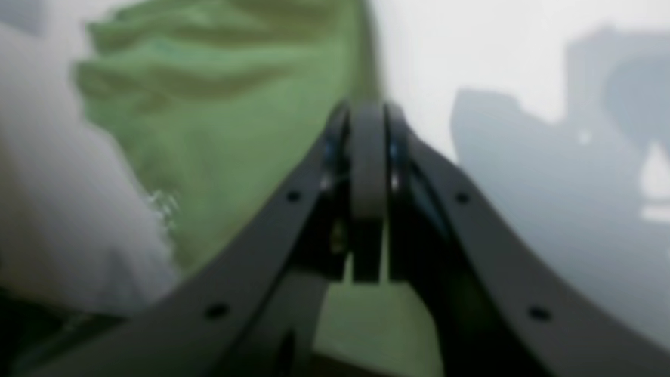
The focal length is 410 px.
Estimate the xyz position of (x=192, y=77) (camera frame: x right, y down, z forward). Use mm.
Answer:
(-93, -74, 279)

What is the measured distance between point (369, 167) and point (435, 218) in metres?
0.019

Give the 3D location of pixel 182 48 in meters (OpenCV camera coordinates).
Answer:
(-0.097, -0.090, 0.271)

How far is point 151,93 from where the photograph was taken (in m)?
0.308

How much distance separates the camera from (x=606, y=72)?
0.153 meters

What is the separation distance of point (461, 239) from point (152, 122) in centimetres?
30.3

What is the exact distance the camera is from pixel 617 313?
7.68 inches

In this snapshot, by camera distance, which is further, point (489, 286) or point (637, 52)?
point (637, 52)

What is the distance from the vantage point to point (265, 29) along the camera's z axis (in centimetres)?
23.0

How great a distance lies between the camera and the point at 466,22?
0.573 ft

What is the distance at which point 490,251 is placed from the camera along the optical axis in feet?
0.219

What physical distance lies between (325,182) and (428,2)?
13.2cm

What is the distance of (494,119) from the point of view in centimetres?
18.7

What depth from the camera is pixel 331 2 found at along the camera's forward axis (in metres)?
0.201

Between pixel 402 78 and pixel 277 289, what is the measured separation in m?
0.160

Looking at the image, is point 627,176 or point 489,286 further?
point 627,176

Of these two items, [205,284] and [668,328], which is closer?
[205,284]
